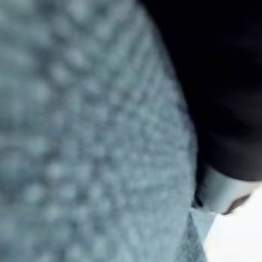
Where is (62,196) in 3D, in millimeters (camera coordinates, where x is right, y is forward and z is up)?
(-12, 39, -11)

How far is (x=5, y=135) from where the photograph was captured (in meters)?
0.036

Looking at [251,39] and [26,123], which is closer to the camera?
[26,123]

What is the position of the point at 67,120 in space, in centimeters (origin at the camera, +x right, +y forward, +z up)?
(-1.1, 4.1, 0.2)

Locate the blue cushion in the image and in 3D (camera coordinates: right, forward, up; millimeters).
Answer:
(32, 154), at (-16, 38, -4)

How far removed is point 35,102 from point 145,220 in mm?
35

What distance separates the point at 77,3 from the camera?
0.135 feet

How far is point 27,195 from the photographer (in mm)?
37

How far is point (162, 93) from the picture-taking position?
0.058 m

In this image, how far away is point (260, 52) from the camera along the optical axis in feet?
0.204

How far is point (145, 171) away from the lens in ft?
0.172

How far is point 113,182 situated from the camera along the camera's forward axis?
46mm

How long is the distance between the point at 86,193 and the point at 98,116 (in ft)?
0.048

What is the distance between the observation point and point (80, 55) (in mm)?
42

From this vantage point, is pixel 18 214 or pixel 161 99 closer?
pixel 18 214

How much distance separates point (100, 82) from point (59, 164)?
0.67 inches
